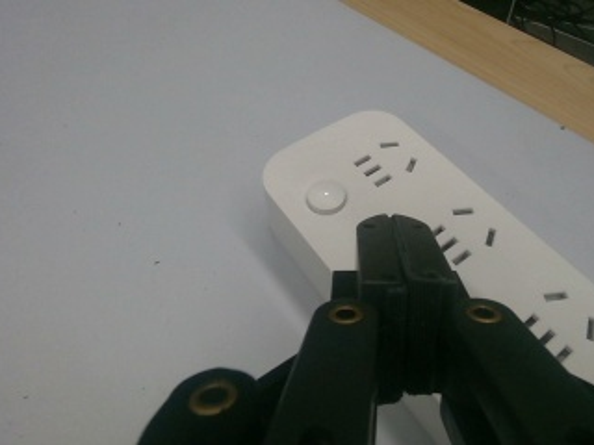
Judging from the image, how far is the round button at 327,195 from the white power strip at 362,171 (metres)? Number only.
0.019

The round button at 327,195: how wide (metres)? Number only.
0.015

